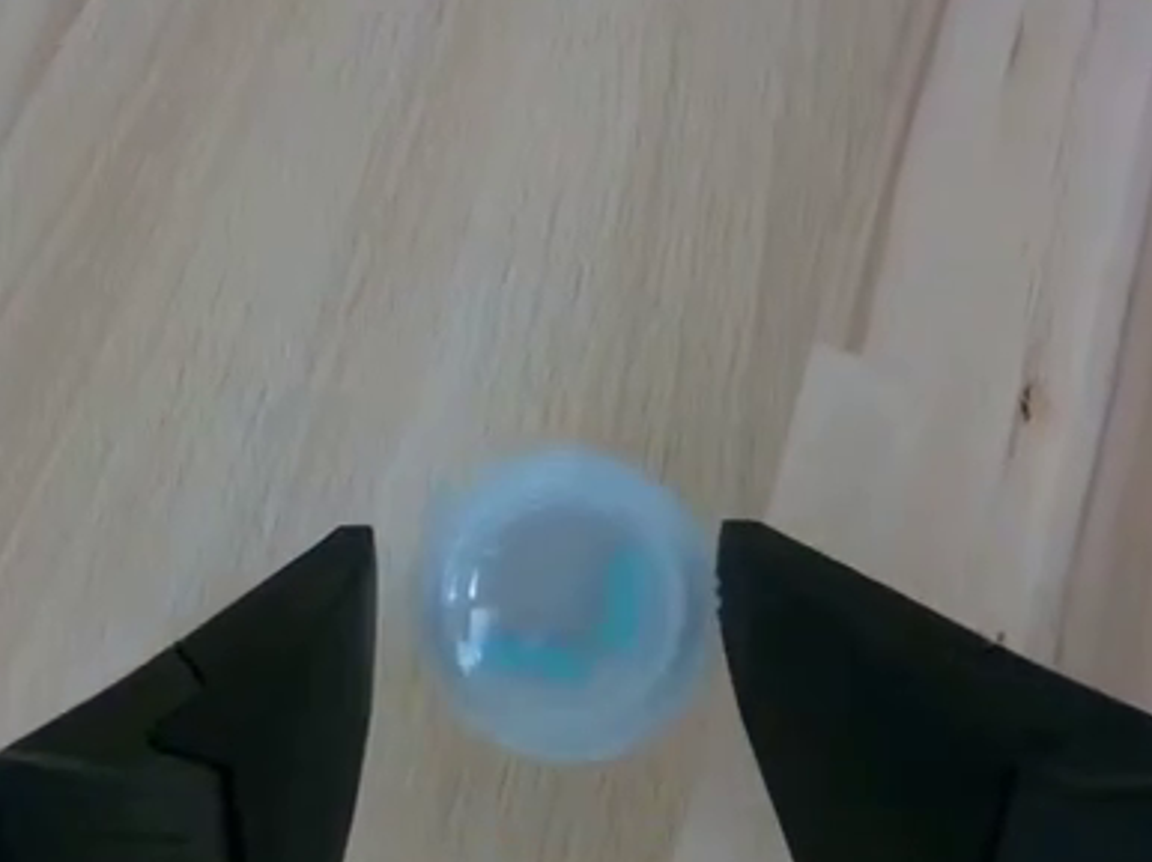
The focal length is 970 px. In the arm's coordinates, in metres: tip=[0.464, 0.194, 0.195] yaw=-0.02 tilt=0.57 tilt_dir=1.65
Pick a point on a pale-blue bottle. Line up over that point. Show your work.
Pale-blue bottle: at (571, 598)
Spot straight below the gripper: (541, 581)
Error right in the image ~ 0.005 m
Error up in the image ~ -0.003 m
Image right, in the arm's axes = (cos(yaw), sin(yaw)) = (cos(-0.02), sin(-0.02)) = (1.000, -0.020)
Image up, in the arm's axes = (-sin(yaw), cos(yaw)) = (0.020, 1.000)
Move = error right * image right + error up * image up = 0.005 * (1.000, -0.020) + (-0.003) * (0.020, 1.000) = (0.005, -0.003) m
Goal = tip + move = (0.464, 0.194) + (0.005, -0.003) = (0.469, 0.191) m
Distance to move = sqrt(0.005**2 + (-0.003)**2) = 0.006 m
Lined up to begin with (within 0.02 m)? 0.006 < 0.02, so yes
